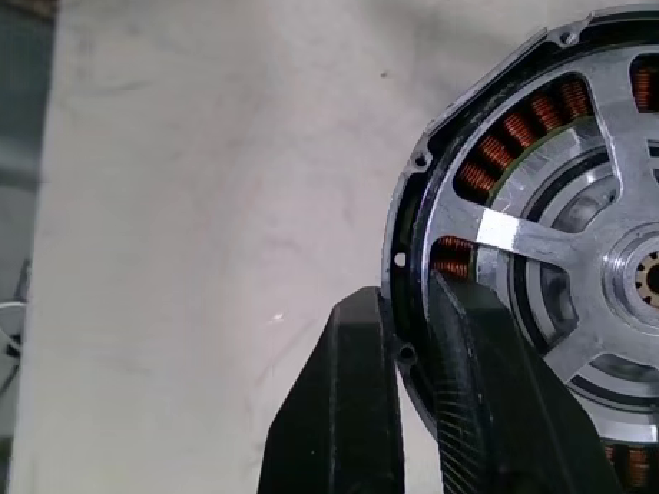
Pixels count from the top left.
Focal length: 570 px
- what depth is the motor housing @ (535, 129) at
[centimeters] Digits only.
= 9.4
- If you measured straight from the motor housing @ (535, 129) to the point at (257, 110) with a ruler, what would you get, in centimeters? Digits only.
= 7.1
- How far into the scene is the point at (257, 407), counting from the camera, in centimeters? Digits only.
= 13.6
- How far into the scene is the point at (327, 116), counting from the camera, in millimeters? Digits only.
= 137
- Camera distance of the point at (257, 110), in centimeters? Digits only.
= 14.0
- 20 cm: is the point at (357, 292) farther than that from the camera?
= No.
